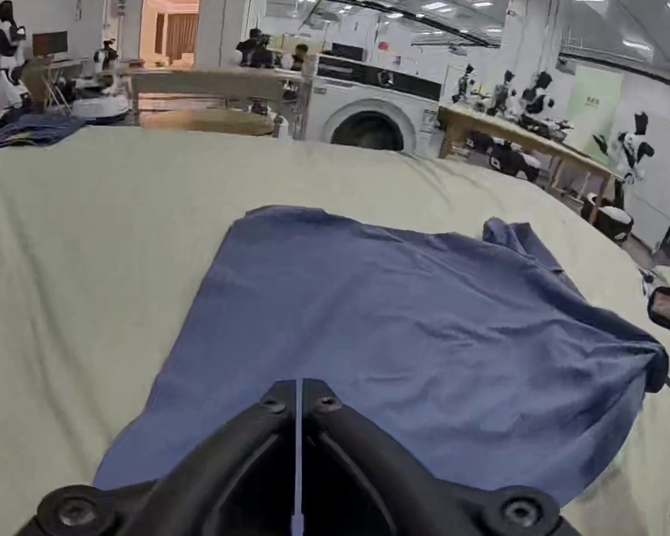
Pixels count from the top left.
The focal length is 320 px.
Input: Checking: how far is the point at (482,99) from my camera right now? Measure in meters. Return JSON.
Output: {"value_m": 5.658}
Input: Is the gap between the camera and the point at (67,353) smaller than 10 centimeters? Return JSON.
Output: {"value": false}
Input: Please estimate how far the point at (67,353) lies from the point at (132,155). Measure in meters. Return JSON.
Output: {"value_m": 0.535}
